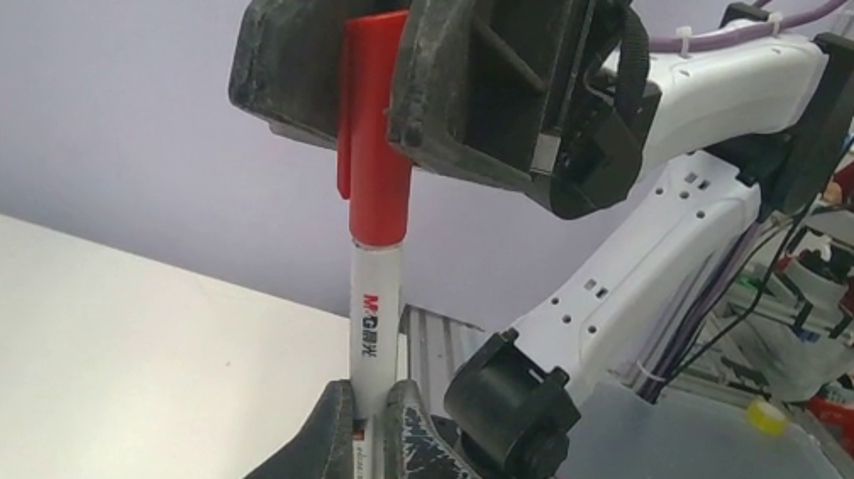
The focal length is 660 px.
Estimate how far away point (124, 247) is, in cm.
73.2
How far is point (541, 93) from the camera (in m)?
0.146
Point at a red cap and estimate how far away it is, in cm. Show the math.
Position in the image: (375, 171)
Edges: (374, 16), (374, 246)
Apparent span = 246 - 16 = 230 px
Real span ≈ 4.0 cm
Depth = focal length × real span / apparent span = 660 × 4.0 / 230 = 11.5 cm
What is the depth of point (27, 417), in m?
0.458
